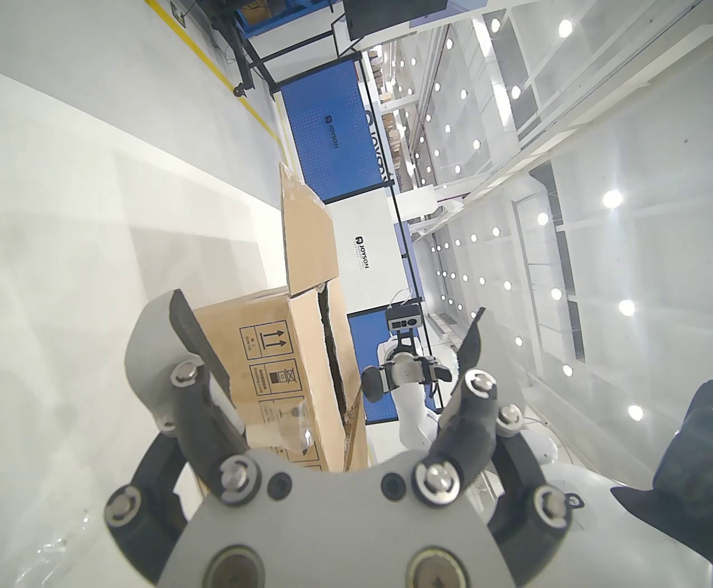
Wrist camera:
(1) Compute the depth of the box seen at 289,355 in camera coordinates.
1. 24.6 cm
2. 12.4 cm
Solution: 1
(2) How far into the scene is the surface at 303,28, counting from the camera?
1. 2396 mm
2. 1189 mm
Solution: 1
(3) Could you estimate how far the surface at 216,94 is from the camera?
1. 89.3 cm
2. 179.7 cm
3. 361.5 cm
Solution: 2
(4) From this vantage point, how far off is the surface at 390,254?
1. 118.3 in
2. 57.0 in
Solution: 1
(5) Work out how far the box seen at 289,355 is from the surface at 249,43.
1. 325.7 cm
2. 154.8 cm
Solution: 1
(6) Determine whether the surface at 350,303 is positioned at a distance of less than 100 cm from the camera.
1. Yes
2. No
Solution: 2
